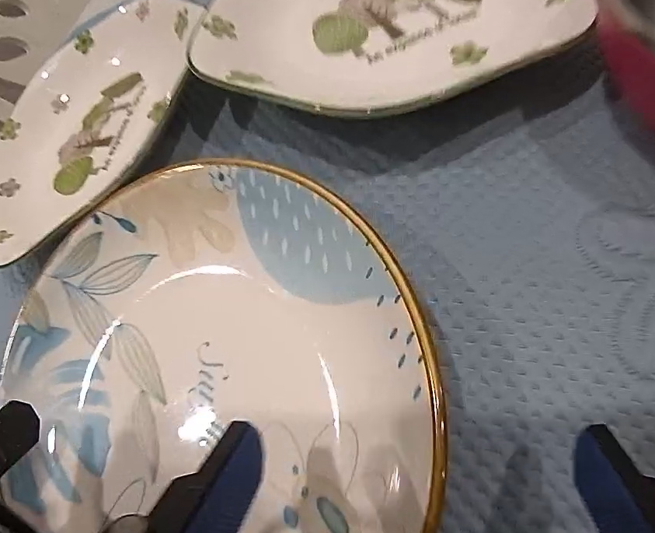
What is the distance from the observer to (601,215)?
0.484 feet

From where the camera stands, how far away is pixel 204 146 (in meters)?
0.226

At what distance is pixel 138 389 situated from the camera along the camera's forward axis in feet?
0.586

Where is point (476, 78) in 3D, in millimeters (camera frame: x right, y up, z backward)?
(48, 64, -148)

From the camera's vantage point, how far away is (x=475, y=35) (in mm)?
194

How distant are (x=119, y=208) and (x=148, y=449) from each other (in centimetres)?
9.8

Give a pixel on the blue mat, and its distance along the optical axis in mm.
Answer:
(562,296), 142 mm

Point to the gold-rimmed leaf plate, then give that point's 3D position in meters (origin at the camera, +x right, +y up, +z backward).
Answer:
(221, 374), at (-0.039, -0.038, -0.168)

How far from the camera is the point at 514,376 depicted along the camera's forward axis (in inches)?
5.44

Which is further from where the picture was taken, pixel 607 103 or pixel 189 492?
pixel 607 103

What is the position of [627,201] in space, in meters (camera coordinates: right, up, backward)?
(0.105, 0.025, -0.146)

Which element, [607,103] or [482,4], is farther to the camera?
[482,4]

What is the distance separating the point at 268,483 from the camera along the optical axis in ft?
0.485

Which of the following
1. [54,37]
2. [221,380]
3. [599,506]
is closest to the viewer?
[599,506]

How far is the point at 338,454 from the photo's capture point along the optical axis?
143mm

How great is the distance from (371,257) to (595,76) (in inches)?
5.14

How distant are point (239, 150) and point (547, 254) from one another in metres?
0.142

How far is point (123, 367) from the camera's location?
185 millimetres

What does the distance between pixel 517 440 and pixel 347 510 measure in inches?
2.25
